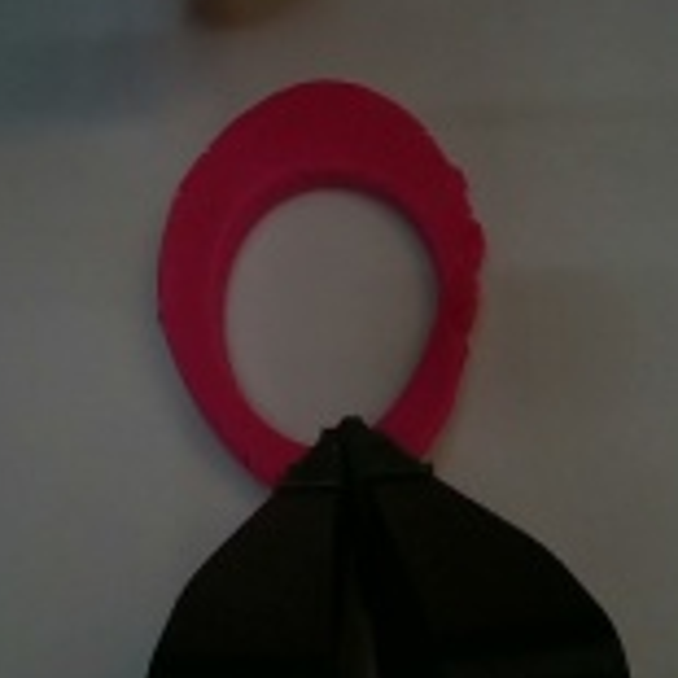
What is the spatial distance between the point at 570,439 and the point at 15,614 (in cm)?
11.7

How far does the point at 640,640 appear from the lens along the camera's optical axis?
0.427ft

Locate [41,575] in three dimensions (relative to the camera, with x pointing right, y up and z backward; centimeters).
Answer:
(-6.1, -3.6, -13.6)

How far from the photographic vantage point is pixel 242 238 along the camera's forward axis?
162 millimetres

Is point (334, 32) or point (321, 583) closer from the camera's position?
point (321, 583)

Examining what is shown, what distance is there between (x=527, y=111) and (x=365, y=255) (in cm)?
5.2

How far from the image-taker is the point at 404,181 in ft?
0.529

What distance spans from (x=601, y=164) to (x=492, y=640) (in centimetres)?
11.9

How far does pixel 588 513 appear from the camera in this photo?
0.456 feet

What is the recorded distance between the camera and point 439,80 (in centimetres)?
17.9

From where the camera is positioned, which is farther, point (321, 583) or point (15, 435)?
point (15, 435)

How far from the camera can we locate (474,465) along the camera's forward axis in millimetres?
143

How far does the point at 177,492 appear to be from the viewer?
0.142 metres

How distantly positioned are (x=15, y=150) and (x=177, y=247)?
55mm

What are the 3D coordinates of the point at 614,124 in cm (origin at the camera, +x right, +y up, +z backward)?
(6.8, 4.0, -17.3)

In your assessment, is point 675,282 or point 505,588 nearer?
point 505,588

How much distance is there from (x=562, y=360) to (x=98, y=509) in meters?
0.102

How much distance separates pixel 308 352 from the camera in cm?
15.2

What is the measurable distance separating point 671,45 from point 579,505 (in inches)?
3.92

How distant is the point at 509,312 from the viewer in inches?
6.11

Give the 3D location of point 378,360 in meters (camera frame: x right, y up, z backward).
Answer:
(0.009, -0.004, -0.151)
